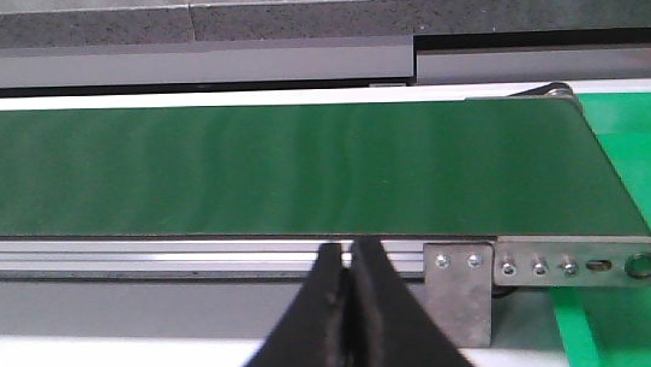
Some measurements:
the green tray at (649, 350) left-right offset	Right: 15.2 centimeters
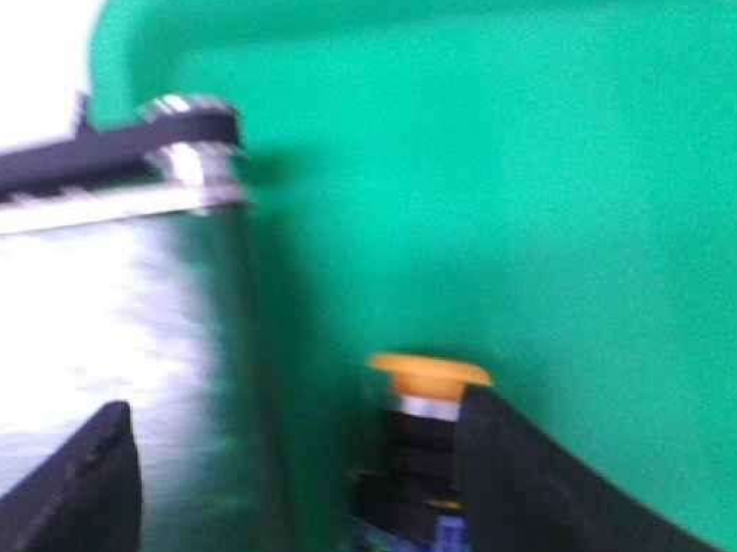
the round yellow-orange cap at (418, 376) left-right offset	Right: 3.5 centimeters
